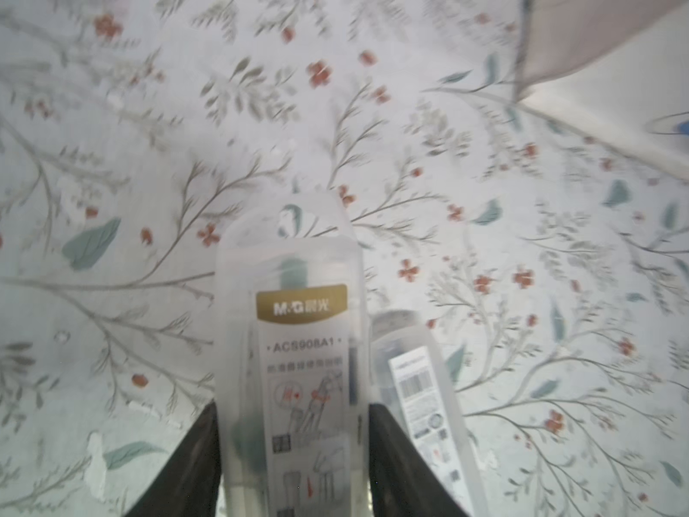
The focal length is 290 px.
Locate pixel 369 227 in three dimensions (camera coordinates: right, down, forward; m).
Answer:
(0.014, -0.018, 0.185)

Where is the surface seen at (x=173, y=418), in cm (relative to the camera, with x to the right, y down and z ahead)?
(-8.8, 7.7, 13.7)

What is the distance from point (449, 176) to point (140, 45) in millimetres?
203

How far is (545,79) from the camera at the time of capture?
0.769 feet

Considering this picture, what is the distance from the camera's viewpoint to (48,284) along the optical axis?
123 mm

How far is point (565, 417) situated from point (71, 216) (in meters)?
0.327

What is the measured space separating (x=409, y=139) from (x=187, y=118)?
14.0cm

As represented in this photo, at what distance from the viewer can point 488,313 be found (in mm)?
210

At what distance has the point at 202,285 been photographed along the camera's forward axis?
5.83 inches

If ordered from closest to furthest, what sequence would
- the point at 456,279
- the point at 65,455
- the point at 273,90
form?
the point at 65,455, the point at 273,90, the point at 456,279

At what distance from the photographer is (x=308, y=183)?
174mm

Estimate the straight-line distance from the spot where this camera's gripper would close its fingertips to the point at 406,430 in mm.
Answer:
88

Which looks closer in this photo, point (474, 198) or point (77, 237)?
point (77, 237)

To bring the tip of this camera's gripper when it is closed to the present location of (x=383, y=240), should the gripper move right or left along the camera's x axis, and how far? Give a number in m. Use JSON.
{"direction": "right", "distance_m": 0.037}

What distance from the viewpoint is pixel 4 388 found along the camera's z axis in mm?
114

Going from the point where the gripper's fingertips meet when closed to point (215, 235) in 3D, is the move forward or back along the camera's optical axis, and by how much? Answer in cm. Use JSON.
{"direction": "forward", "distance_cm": 5.8}

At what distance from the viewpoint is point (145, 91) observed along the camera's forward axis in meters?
0.146

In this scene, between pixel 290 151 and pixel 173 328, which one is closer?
pixel 173 328

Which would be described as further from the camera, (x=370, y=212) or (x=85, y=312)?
(x=370, y=212)

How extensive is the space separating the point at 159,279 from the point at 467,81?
0.785 ft

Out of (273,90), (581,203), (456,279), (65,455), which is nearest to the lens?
(65,455)

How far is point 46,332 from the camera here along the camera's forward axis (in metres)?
0.121

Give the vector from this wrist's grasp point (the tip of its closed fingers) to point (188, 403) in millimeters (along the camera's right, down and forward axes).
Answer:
(-66, 21, 46)

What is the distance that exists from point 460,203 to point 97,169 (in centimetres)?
22.0

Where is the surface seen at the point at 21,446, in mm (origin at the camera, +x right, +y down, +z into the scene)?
(-150, 83, 114)

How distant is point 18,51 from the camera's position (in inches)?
4.94

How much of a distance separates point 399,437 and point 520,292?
175 mm
